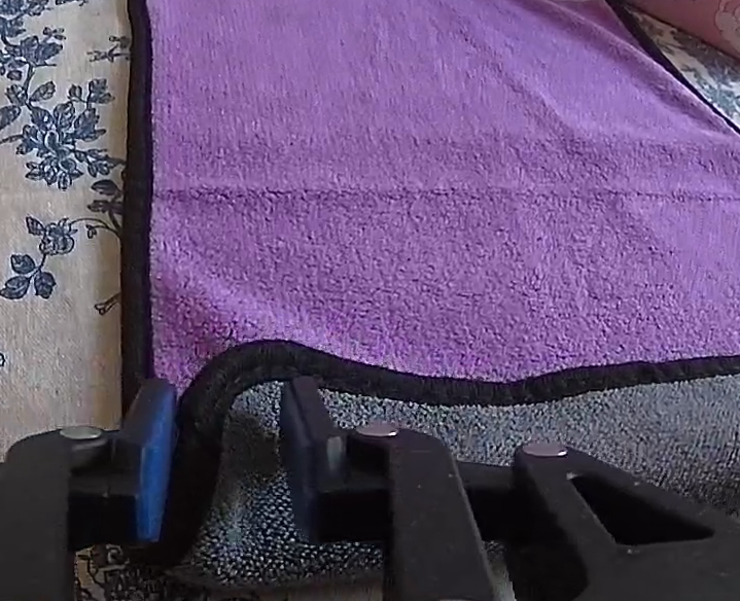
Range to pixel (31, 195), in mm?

228mm.

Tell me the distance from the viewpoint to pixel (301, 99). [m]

0.291m.

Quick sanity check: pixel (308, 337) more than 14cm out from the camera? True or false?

True.

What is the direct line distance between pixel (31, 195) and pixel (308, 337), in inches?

4.1in.

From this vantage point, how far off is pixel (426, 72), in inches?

12.8in.

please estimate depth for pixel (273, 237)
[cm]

23.3cm.

